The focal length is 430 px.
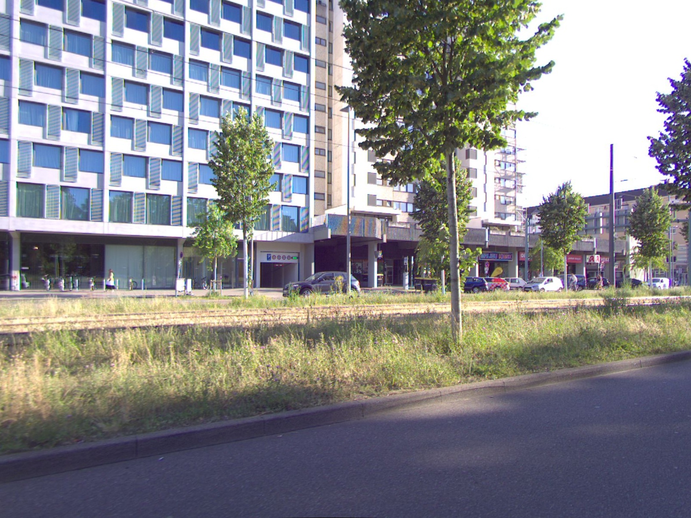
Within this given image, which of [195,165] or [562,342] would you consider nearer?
[562,342]

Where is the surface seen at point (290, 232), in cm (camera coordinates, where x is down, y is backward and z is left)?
(-233, -3954, 516)

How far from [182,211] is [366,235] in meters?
19.0

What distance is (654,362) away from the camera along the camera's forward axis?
682 centimetres

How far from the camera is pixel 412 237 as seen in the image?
1785 inches

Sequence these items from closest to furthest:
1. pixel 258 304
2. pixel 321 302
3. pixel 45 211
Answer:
pixel 258 304
pixel 321 302
pixel 45 211

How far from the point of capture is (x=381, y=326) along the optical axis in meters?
8.26

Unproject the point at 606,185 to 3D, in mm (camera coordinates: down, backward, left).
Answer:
(-4738, -29264, -17598)

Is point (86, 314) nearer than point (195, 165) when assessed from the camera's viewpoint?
Yes

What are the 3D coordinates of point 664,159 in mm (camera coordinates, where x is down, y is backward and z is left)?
(-2614, -11846, -8665)

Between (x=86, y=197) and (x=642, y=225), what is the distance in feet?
134

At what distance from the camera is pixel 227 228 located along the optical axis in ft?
99.5

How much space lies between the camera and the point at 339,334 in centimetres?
774

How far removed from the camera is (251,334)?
7.87 meters

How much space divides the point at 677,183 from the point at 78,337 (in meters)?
15.4

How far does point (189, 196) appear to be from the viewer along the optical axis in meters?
35.3

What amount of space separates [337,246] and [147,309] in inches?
1508

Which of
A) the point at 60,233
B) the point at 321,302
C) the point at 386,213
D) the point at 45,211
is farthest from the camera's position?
the point at 386,213

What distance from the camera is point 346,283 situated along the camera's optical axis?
18.9m

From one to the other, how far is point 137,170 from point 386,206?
113 feet

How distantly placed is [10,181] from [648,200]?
44910 mm

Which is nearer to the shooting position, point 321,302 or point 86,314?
point 86,314

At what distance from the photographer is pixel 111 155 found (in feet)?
106
